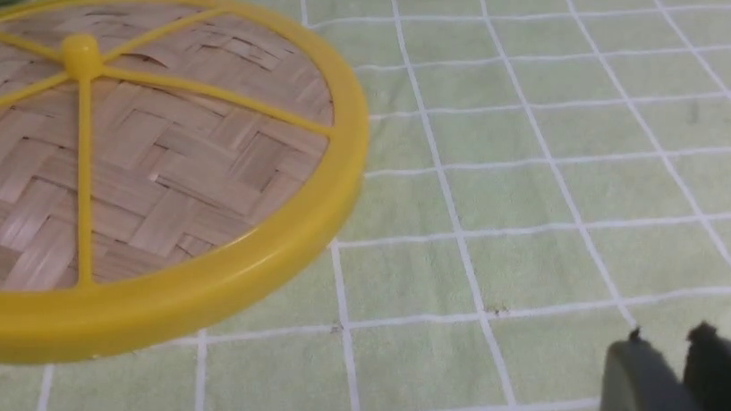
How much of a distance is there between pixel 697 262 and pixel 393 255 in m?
0.114

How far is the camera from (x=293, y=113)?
334 millimetres

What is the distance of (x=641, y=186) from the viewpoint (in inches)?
13.39

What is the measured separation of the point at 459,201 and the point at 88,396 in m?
0.159

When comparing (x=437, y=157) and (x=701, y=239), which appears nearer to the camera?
(x=701, y=239)

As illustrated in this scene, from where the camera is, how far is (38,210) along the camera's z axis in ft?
0.920

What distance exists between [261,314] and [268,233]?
29 mm

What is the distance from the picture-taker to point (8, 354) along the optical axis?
263 millimetres

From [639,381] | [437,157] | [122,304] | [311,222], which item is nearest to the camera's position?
[639,381]

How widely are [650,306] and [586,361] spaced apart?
0.037m

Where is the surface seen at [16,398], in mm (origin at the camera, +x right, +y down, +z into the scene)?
(-111, 61, 258)

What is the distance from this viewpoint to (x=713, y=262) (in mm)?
309

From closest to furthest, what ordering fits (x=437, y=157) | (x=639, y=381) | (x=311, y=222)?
(x=639, y=381)
(x=311, y=222)
(x=437, y=157)

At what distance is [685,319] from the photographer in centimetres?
28.8

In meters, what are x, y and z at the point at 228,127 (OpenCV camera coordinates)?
(-0.054, -0.031, 0.317)

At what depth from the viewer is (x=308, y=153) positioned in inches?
12.52

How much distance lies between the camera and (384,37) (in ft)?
1.391

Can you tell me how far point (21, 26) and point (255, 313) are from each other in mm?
197

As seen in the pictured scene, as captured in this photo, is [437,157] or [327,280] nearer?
[327,280]

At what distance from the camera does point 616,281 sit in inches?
11.81

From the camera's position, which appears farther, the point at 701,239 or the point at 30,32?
the point at 30,32

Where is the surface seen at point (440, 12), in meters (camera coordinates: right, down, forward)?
(0.041, -0.106, 0.445)
